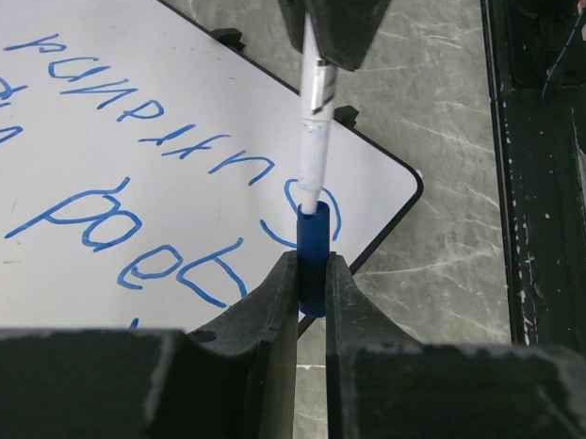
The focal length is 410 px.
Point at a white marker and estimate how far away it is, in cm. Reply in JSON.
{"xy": [318, 72], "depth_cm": 11.1}
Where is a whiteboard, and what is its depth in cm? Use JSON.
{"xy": [119, 132], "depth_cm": 29.0}
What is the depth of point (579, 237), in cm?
35.1
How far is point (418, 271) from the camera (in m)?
0.36
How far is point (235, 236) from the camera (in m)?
0.26
